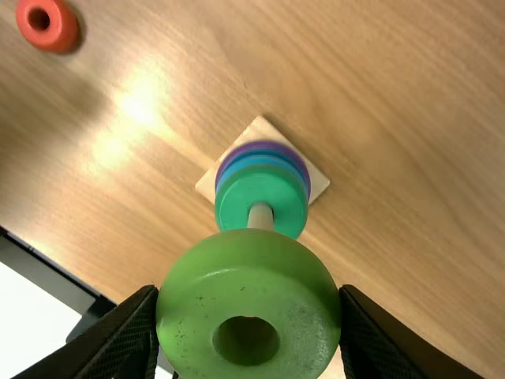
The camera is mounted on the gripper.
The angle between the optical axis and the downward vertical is 15 deg.
